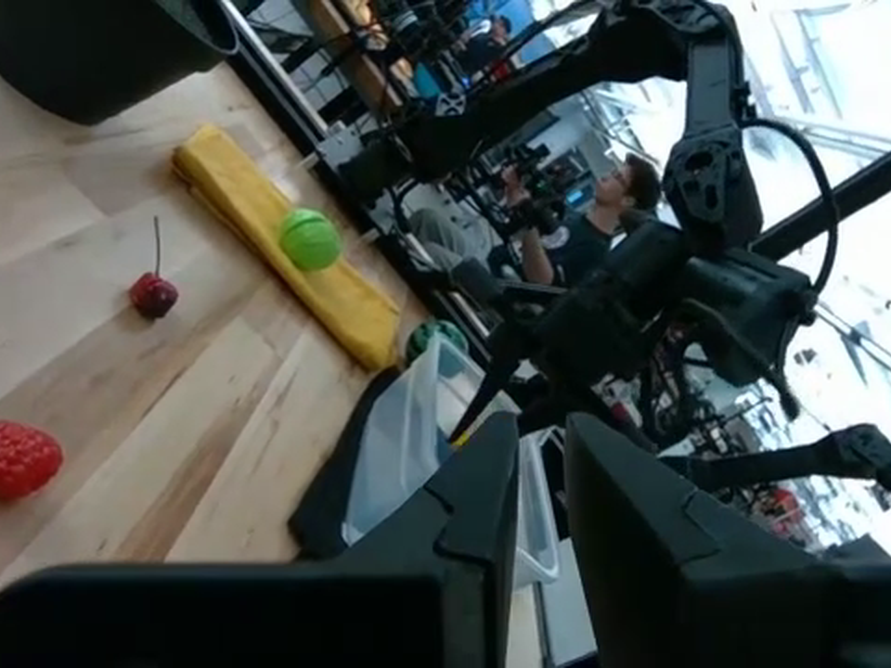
A caption banner slides in from one edge of the photo. From which edge, bottom or top, must it come to cover the red berry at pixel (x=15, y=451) before the green ball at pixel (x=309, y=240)?
bottom
Which piece, left or right, would the green ball land in if the picture were sliced top to bottom at a point between the green ball and the red berry?
right
Suppose someone stood far beyond both objects, looking straight back toward the camera. Which would be nearer to them, the green ball or the red berry?
the green ball
Which has less clearance from the photo's top edge, the green ball or the red berry?
the green ball
Is a small leftward camera yaw a good way to centre the green ball?
yes
